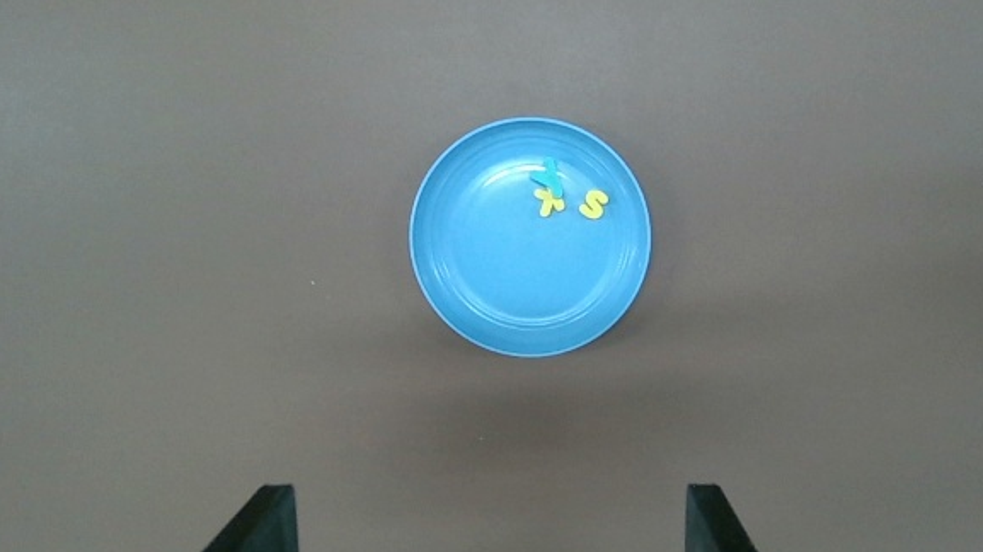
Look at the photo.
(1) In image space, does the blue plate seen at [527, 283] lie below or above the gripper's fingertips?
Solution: above
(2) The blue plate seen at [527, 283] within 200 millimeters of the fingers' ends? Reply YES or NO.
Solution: NO
